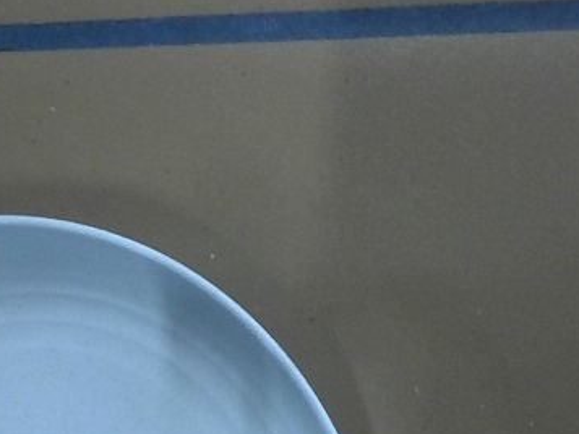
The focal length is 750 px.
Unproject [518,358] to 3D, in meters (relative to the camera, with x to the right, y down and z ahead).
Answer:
(0.069, 0.043, 0.224)

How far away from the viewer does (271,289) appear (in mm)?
241

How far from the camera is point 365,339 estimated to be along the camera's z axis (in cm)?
23.3

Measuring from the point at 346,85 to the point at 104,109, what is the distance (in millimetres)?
82

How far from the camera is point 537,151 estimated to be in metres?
0.229

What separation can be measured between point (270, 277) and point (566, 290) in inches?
3.64

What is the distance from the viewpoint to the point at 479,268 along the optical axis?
0.229m

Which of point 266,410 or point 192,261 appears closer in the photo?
point 266,410

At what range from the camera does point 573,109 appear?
228mm

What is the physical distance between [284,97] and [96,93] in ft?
0.213

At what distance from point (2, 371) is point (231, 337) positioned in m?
0.082

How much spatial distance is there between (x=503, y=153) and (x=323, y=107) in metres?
0.059

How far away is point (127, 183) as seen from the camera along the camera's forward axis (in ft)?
0.835

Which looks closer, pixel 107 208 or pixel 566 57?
pixel 566 57

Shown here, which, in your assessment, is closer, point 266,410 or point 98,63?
point 266,410

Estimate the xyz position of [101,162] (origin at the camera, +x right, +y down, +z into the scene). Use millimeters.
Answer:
(-63, -18, 257)

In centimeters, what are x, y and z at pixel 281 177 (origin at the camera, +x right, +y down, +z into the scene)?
(-0.3, -1.3, 24.4)

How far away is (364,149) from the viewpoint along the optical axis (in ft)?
0.787

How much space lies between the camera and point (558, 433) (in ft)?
0.719

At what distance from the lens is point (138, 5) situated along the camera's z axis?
26.0cm

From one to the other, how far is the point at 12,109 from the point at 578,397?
208mm
